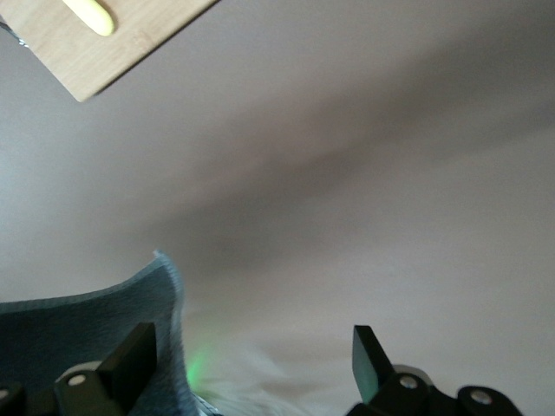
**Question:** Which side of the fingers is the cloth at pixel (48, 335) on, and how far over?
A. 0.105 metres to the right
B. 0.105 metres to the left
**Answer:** B. 0.105 metres to the left

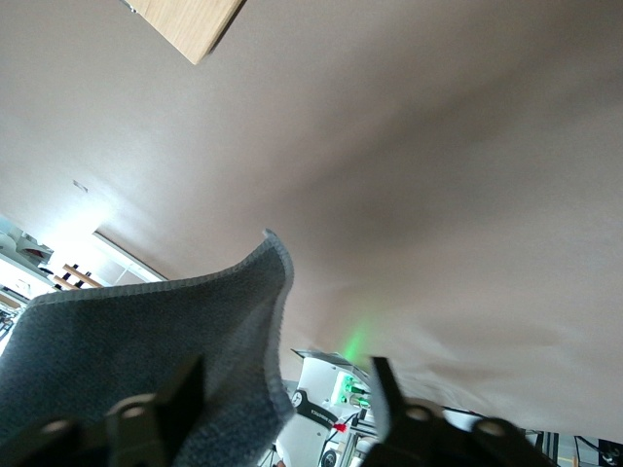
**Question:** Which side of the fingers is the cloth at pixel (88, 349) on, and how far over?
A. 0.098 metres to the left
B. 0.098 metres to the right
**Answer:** A. 0.098 metres to the left

